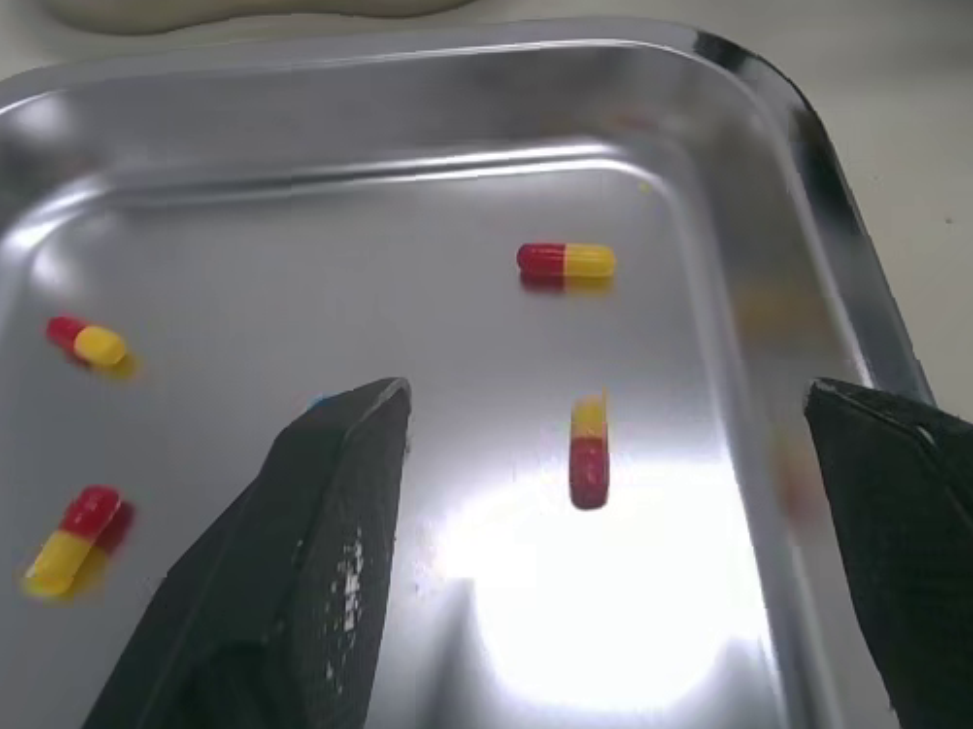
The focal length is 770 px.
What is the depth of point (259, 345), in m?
0.17
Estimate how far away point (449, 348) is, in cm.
16.8
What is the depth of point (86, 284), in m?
0.18
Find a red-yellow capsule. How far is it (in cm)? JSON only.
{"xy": [542, 261], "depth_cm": 17.1}
